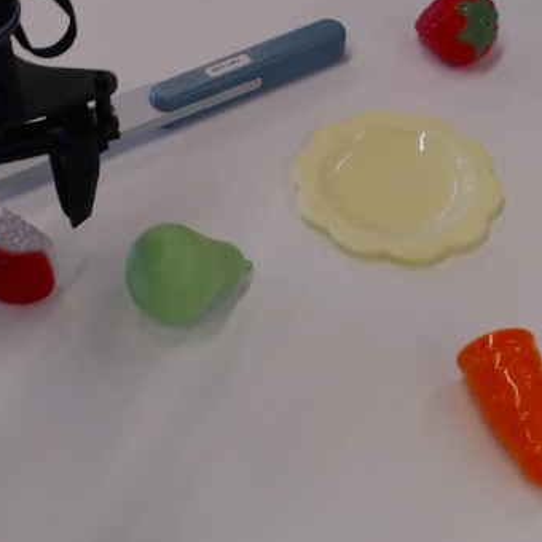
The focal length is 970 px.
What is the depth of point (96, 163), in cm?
38.6
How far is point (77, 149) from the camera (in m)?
0.375
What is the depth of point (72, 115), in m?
0.376
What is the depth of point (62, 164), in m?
0.385
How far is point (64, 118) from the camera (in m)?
0.377
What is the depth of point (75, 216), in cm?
40.6
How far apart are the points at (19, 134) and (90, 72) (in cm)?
3.7
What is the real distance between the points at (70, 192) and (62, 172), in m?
0.009
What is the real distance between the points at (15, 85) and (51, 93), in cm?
2.4
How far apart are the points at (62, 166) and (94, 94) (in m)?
0.036
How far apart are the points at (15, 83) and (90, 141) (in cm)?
4.1
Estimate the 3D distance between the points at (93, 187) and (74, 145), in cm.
2.8
